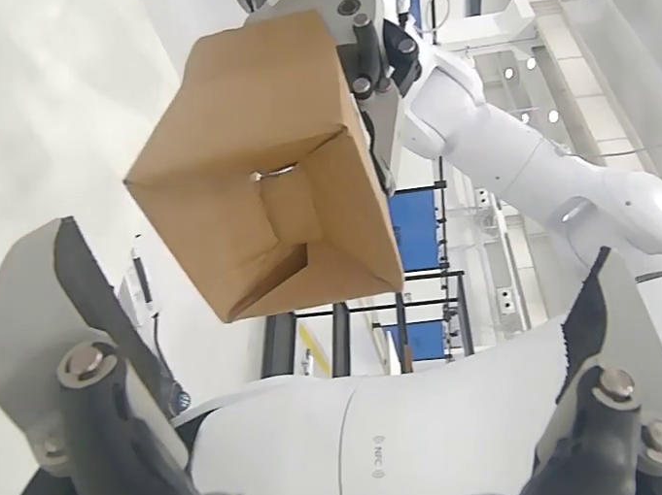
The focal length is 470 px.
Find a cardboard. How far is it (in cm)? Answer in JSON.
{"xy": [262, 202], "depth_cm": 18.7}
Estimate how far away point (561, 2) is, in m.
6.121
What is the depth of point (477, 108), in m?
0.509
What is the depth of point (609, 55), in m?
5.608
